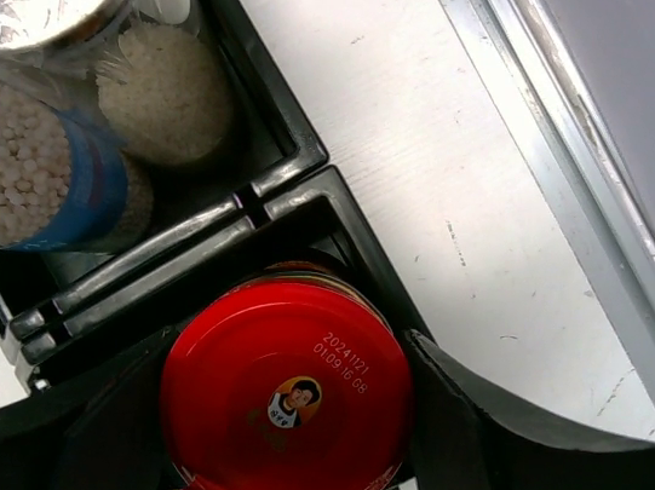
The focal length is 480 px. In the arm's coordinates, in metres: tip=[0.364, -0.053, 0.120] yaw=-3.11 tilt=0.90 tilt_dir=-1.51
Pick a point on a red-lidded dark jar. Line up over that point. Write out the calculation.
Red-lidded dark jar: at (287, 414)
Spot straight below the gripper: (291, 340)
Error right in the image ~ 0.003 m
Error up in the image ~ -0.013 m
Image right, in the arm's axes = (cos(yaw), sin(yaw)) = (cos(-3.11), sin(-3.11)) = (-1.000, -0.032)
Image up, in the arm's axes = (-sin(yaw), cos(yaw)) = (0.032, -1.000)
Move = error right * image right + error up * image up = 0.003 * (-1.000, -0.032) + (-0.013) * (0.032, -1.000) = (-0.003, 0.013) m
Goal = tip + move = (0.364, -0.053) + (-0.003, 0.013) = (0.361, -0.040) m
Length of the move = sqrt((-0.003)**2 + 0.013**2) = 0.013 m
Lined up before moving (within 0.02 m)? 0.013 < 0.02, so yes
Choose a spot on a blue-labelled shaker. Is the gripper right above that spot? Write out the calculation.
Blue-labelled shaker: at (45, 190)
Spot straight below the gripper: (291, 340)
Error right in the image ~ -0.083 m
Error up in the image ~ 0.049 m
Image right, in the arm's axes = (cos(yaw), sin(yaw)) = (cos(-3.11), sin(-3.11)) = (-1.000, -0.032)
Image up, in the arm's axes = (-sin(yaw), cos(yaw)) = (0.032, -1.000)
Move = error right * image right + error up * image up = -0.083 * (-1.000, -0.032) + 0.049 * (0.032, -1.000) = (0.085, -0.046) m
Goal = tip + move = (0.364, -0.053) + (0.085, -0.046) = (0.449, -0.099) m
Length of the move = sqrt(0.085**2 + (-0.046)**2) = 0.097 m
Lined up (within 0.02 m)? 0.097 >= 0.02, so no
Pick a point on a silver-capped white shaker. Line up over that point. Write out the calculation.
Silver-capped white shaker: at (15, 160)
Spot straight below the gripper: (291, 340)
Error right in the image ~ -0.080 m
Error up in the image ~ 0.054 m
Image right, in the arm's axes = (cos(yaw), sin(yaw)) = (cos(-3.11), sin(-3.11)) = (-1.000, -0.032)
Image up, in the arm's axes = (-sin(yaw), cos(yaw)) = (0.032, -1.000)
Move = error right * image right + error up * image up = -0.080 * (-1.000, -0.032) + 0.054 * (0.032, -1.000) = (0.082, -0.051) m
Goal = tip + move = (0.364, -0.053) + (0.082, -0.051) = (0.446, -0.104) m
Length of the move = sqrt(0.082**2 + (-0.051)**2) = 0.097 m
Lined up before moving (within 0.02 m)? 0.097 >= 0.02, so no
